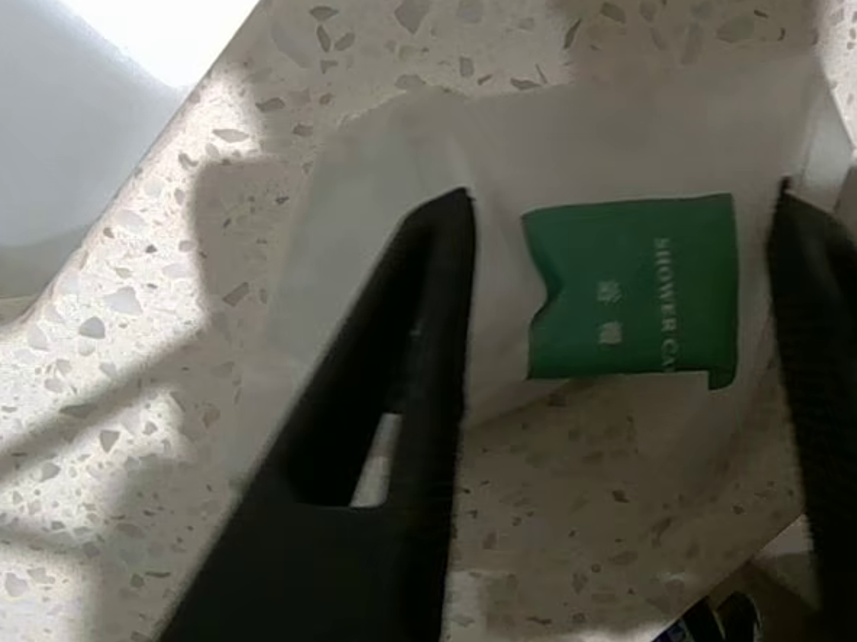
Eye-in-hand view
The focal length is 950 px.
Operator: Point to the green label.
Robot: (632, 289)
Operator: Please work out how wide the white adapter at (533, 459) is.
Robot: I'd need a view that shows the white adapter, and this one doesn't.
